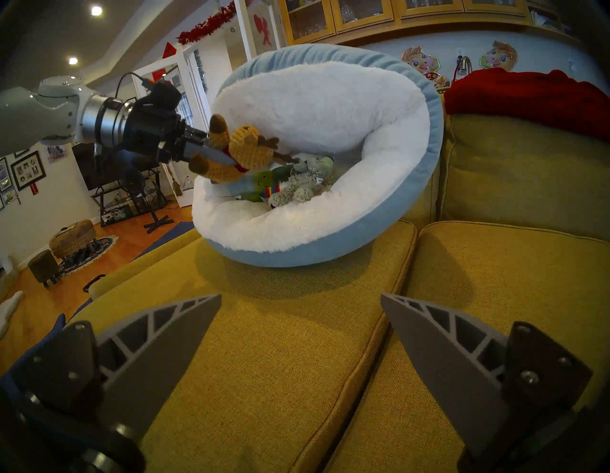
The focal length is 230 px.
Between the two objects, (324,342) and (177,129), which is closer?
(324,342)

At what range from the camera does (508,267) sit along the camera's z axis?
29.2 centimetres

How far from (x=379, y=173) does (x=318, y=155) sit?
0.162 metres

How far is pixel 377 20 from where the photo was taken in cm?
125.8

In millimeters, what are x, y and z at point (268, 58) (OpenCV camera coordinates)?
(-49, -266, 321)

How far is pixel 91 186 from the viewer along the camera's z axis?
3487 mm

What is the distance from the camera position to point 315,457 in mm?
198

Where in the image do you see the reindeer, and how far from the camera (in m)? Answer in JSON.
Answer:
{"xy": [247, 148], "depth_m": 0.343}

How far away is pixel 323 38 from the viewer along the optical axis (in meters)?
1.488

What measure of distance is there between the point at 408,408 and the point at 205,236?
0.387m

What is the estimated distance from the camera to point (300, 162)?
15.54 inches

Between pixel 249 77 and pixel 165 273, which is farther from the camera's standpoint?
pixel 165 273

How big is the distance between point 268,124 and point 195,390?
1.311ft

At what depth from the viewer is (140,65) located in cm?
300.6

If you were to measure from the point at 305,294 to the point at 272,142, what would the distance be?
240 mm

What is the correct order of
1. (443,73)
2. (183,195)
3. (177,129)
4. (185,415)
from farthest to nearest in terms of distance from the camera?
(183,195) > (443,73) > (177,129) > (185,415)

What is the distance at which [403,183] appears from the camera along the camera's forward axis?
282 mm

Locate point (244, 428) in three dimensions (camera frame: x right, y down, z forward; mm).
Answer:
(-56, 193, 204)
